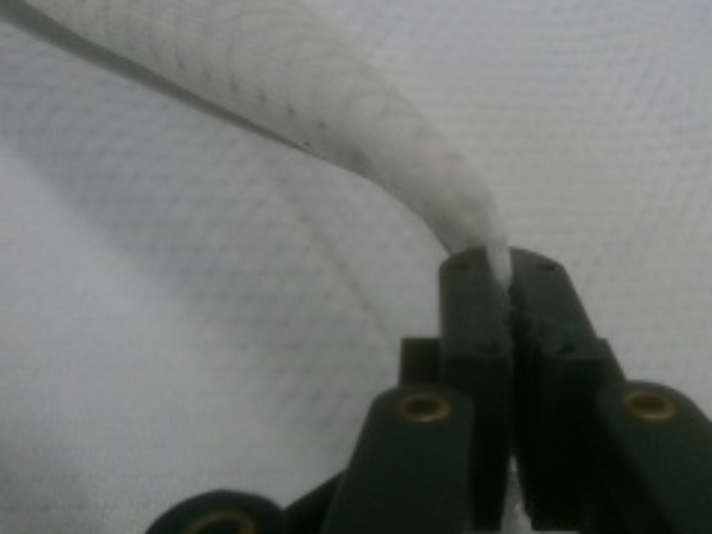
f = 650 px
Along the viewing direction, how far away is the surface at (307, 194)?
Maybe 17.9 cm.

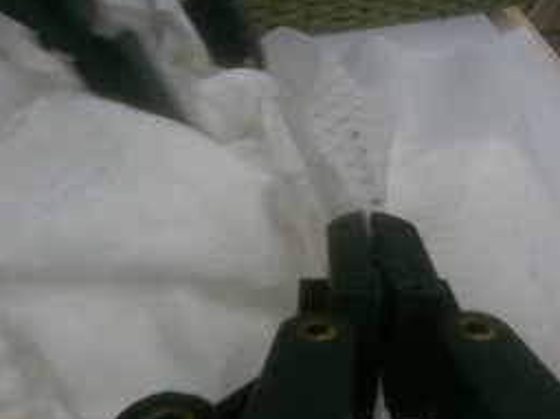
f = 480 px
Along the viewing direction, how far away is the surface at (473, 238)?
Maybe 29.2 cm.

